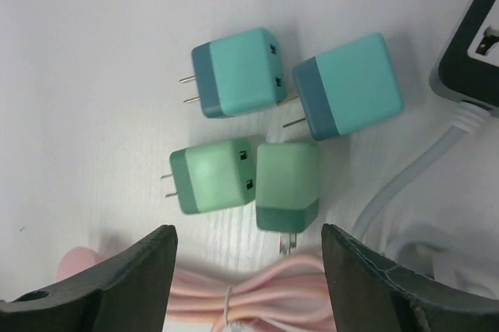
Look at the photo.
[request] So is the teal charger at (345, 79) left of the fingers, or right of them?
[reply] Right
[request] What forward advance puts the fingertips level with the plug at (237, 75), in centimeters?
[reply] Approx. 8.3 cm
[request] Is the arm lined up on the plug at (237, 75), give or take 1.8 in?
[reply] Yep
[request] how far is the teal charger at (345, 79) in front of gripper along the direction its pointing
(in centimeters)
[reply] Approx. 6.4 cm
